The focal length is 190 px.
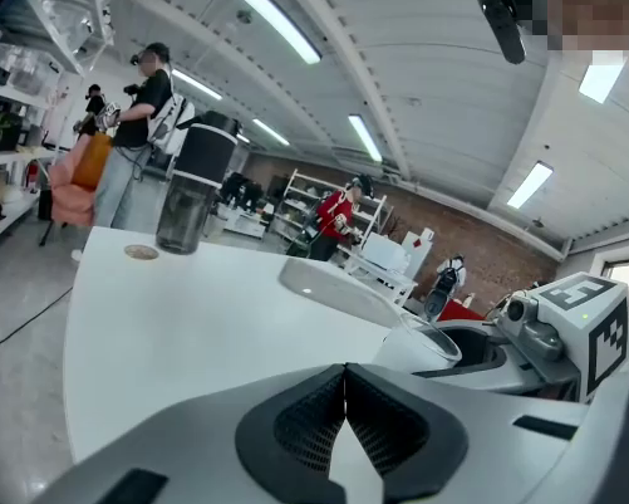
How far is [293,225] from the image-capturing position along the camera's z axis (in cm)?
510.9

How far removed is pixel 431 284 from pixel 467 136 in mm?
2873

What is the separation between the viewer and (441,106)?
69.07 inches

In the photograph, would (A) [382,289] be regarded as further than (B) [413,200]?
No

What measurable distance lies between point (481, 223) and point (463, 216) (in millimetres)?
401

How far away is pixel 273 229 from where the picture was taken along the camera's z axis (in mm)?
5420

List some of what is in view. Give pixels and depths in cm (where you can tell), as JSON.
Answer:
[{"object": "dark tumbler", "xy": [183, 202], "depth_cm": 30.1}, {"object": "cup", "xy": [428, 345]}, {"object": "small round disc", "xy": [138, 252]}, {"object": "dish", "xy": [334, 287]}]

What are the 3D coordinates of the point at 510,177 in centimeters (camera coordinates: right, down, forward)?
(262.9, -112.1, 173.6)

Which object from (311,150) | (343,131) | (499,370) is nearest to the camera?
(499,370)

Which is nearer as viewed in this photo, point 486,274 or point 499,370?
point 499,370

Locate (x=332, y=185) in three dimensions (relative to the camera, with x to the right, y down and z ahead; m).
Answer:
(0.402, -1.637, 4.555)

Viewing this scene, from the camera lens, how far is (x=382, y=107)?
2.365 m

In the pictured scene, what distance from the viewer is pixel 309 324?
304 millimetres

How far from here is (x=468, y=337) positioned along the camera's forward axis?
132 millimetres

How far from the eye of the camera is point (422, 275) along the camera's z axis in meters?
3.647

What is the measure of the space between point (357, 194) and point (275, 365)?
2.011 m

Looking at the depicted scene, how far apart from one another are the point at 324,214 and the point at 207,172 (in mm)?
1716

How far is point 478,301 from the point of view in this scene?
9.458 feet
